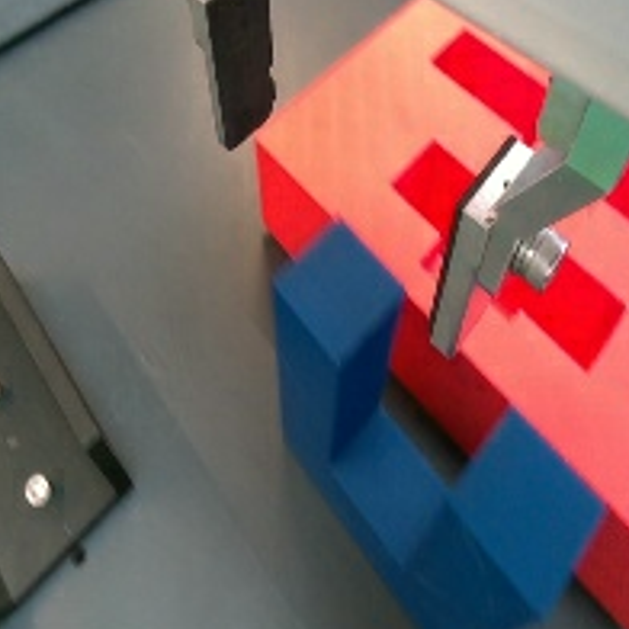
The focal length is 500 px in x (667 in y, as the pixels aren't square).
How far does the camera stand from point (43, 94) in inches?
13.20

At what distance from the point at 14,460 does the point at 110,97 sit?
0.193 m

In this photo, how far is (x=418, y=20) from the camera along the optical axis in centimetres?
28.5

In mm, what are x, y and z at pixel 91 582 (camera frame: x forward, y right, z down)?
(212, -95, 86)

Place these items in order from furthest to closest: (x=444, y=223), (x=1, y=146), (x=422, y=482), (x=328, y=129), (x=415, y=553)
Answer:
(x=1, y=146), (x=444, y=223), (x=328, y=129), (x=422, y=482), (x=415, y=553)

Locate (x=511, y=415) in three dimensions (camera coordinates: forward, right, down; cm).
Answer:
(13.8, 5.5, 2.1)

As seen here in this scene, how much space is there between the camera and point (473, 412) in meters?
0.212

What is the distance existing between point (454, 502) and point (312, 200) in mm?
133

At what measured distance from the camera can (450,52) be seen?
288 mm

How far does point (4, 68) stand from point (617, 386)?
0.397 metres

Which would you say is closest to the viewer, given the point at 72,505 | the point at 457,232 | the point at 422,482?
the point at 457,232

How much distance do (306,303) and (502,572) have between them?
0.076 metres

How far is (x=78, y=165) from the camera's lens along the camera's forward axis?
30.9 cm

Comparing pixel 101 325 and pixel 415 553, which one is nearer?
pixel 415 553

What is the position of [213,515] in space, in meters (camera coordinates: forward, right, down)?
(0.224, -0.045, 0.068)

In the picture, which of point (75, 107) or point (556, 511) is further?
point (75, 107)

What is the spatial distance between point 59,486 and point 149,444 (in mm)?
40

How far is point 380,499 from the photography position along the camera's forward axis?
0.194 meters

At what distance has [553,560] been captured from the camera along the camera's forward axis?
0.402 ft

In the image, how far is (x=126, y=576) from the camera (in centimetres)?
21.3

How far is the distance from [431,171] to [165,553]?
18.8 centimetres

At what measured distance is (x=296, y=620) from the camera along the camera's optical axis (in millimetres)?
207

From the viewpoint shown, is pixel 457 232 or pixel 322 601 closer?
pixel 457 232
